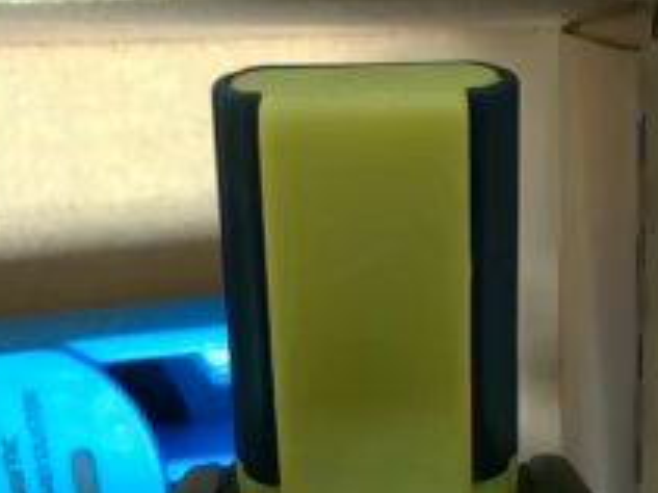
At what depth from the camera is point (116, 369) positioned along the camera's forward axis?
7.28 inches

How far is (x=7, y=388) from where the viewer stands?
0.183 m

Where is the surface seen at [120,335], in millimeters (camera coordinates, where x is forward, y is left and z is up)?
(183, 36, -15)

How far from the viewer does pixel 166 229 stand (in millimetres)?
203

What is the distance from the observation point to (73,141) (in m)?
0.202

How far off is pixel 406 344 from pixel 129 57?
0.135m

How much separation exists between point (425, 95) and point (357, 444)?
2.7 centimetres

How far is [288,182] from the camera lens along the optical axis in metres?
0.074

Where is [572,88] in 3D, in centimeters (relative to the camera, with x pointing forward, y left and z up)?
(17.6, -4.3, 2.8)

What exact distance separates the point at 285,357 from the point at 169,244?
0.129 metres

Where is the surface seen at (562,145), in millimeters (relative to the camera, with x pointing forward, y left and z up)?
(184, -43, 19)

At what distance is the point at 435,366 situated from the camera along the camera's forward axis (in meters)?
0.077

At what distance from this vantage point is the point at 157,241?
0.204 m

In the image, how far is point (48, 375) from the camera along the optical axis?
0.596 ft

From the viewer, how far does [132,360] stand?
183mm
